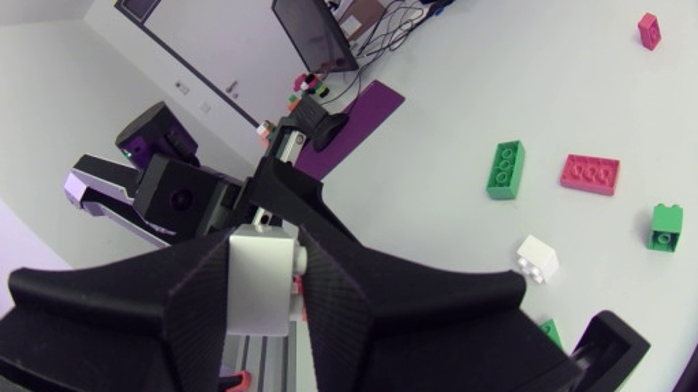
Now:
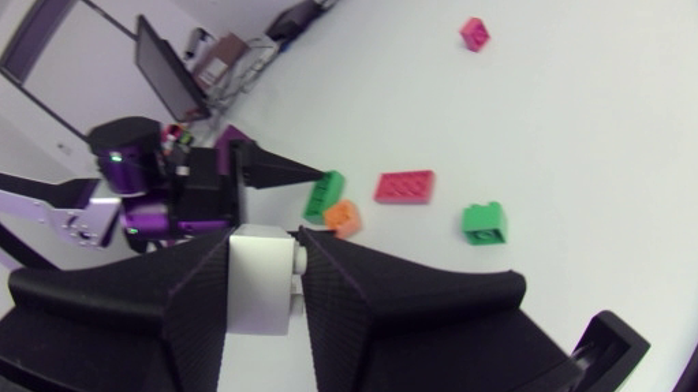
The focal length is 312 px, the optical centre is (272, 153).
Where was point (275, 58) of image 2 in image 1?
[424, 20]
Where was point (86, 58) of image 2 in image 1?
[214, 2]
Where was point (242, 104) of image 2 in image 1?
[387, 62]
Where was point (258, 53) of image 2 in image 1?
[406, 14]
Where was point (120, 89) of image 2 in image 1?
[250, 34]
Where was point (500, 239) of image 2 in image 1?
[674, 246]
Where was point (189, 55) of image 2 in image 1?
[332, 5]
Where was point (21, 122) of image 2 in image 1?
[139, 58]
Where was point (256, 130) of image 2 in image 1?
[410, 89]
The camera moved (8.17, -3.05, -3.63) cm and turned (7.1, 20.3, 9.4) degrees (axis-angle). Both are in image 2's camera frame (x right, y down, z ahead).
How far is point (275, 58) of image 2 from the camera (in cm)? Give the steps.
In image 1: (424, 20)
Lens distortion: too large to triangulate
Estimated depth: about 99.3 cm
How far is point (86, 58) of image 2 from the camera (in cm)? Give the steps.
In image 1: (214, 2)
Lens distortion: too large to triangulate
Estimated depth: about 224.9 cm
